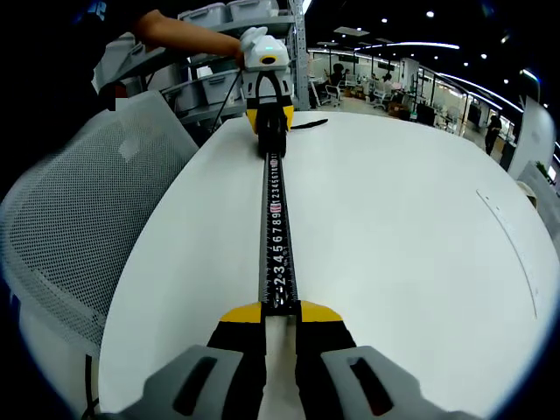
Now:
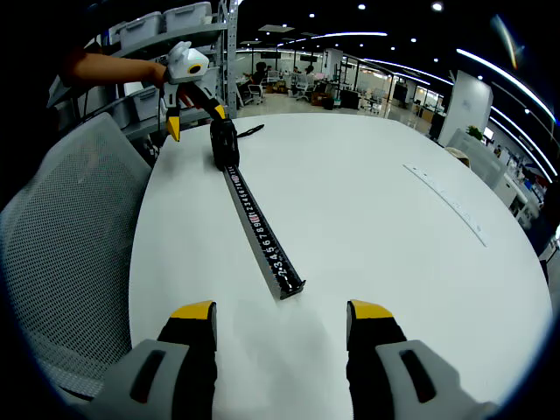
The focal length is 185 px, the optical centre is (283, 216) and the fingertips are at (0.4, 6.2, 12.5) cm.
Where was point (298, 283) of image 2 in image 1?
[293, 301]
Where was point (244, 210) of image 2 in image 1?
[268, 197]
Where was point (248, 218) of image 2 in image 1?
[269, 206]
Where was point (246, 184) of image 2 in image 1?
[282, 171]
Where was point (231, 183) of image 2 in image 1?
[267, 168]
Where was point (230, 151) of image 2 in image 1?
[276, 136]
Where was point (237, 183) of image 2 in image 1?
[274, 168]
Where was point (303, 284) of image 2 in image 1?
[297, 304]
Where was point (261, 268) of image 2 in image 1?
[260, 266]
